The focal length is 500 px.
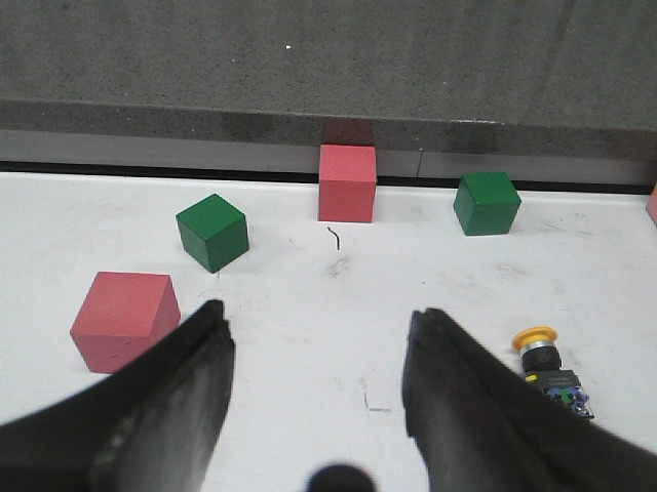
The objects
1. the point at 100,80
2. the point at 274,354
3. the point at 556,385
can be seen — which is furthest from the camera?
the point at 100,80

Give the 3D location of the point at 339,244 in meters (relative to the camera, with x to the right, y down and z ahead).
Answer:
(0.010, 0.022, 0.528)

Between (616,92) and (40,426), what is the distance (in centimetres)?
66.0

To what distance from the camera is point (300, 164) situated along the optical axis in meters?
0.593

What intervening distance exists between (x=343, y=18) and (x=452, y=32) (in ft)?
0.492

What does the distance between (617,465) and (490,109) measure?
530 mm

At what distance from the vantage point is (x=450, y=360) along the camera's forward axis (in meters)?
0.094

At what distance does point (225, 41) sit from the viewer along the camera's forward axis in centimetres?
64.2

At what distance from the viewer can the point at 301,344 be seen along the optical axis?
44.1cm

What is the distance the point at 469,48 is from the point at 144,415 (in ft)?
2.190

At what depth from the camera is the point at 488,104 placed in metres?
0.556

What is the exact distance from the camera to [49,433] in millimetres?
64

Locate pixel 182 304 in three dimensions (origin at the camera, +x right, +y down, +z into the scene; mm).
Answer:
(-136, 76, 466)

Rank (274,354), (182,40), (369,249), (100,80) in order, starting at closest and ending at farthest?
(274,354) < (369,249) < (100,80) < (182,40)

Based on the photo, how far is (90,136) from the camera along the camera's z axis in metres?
0.570

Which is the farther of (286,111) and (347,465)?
(286,111)

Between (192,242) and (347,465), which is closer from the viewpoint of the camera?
(347,465)

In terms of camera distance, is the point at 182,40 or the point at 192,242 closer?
the point at 192,242

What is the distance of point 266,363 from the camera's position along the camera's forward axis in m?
0.427

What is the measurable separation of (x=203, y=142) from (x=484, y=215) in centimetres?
31.8

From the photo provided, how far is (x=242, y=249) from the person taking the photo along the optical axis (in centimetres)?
50.8

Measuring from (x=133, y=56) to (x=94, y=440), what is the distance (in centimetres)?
61.9

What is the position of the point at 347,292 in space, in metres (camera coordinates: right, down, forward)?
(0.018, 0.067, 0.484)
